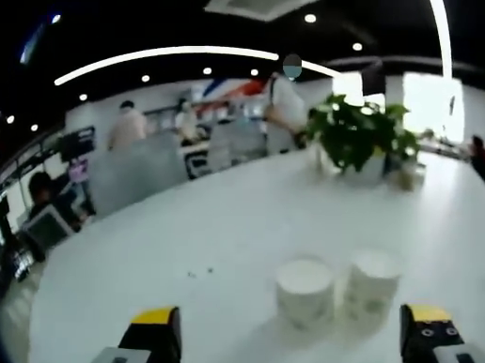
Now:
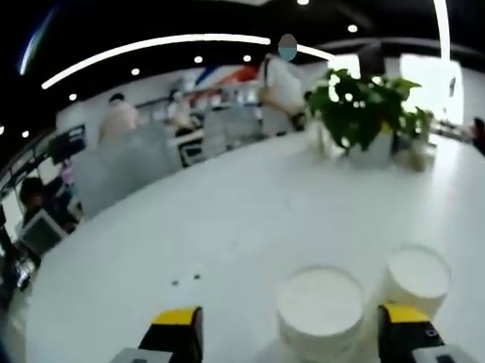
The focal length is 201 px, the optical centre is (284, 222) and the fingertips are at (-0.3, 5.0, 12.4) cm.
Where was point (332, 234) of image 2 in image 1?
[323, 243]
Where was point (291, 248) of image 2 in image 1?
[287, 252]
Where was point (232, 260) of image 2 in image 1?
[233, 262]
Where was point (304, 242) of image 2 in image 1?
[298, 248]
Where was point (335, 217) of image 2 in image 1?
[326, 229]
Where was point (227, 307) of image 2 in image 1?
[226, 299]
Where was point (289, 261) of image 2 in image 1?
[284, 263]
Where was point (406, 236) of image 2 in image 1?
[394, 248]
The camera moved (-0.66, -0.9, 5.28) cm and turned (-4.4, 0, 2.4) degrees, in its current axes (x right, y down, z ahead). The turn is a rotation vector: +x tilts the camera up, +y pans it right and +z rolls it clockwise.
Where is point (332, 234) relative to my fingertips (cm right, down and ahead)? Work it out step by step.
In image 1: (323, 243)
Lens distortion: small
With the camera's turn undone = (323, 243) rotated by (4.4, 0, -2.4) degrees = (323, 226)
Disparity in x = 323 − 332 = -9 px, too small to triangulate
Depth by eye ≈ 28.8 cm
Right of the camera = (x − centre x) × depth / focal length = (332 − 284) × 28.8 / 201 = 6.9 cm
Down from the camera = (y − centre y) × depth / focal length = (234 − 222) × 28.8 / 201 = 1.7 cm
From the fingertips = (right, down, depth) − fingertips = (6.9, 1.7, 28.8) − (-0.3, 5.0, 12.4) = (7.2, -3.3, 16.4) cm
Between the fingers? no
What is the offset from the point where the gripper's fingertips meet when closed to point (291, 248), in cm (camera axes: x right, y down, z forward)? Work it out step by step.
In image 1: (287, 252)
Lens distortion: too large to triangulate
Depth by eye ≈ 27.3 cm
Right of the camera = (x − centre x) × depth / focal length = (291 − 284) × 27.3 / 201 = 1.0 cm
Down from the camera = (y − centre y) × depth / focal length = (248 − 222) × 27.3 / 201 = 3.5 cm
From the fingertips = (right, down, depth) − fingertips = (1.0, 3.5, 27.3) − (-0.3, 5.0, 12.4) = (1.3, -1.5, 14.9) cm
Between the fingers? no
